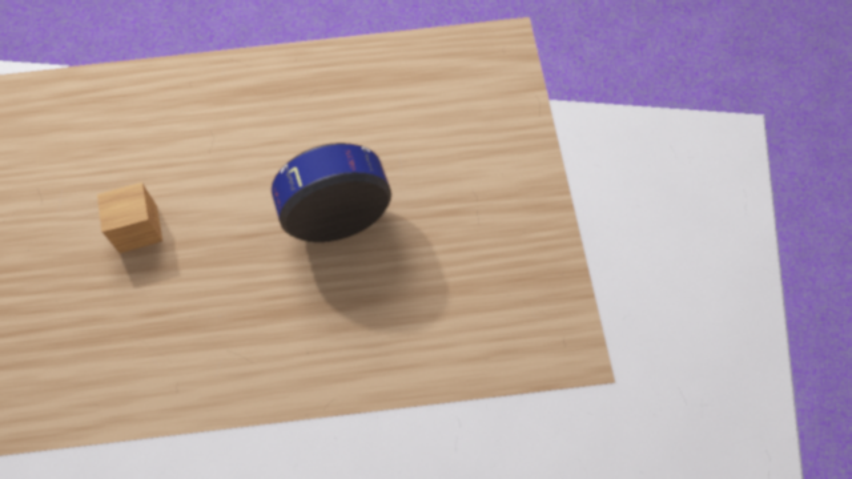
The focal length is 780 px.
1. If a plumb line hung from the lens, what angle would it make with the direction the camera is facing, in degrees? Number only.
29
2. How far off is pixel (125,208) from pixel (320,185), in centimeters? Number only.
16
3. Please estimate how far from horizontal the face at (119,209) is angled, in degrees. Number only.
0
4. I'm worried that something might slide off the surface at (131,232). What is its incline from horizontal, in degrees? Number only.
89
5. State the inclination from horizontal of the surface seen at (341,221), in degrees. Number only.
90
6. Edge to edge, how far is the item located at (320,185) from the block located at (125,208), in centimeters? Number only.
10
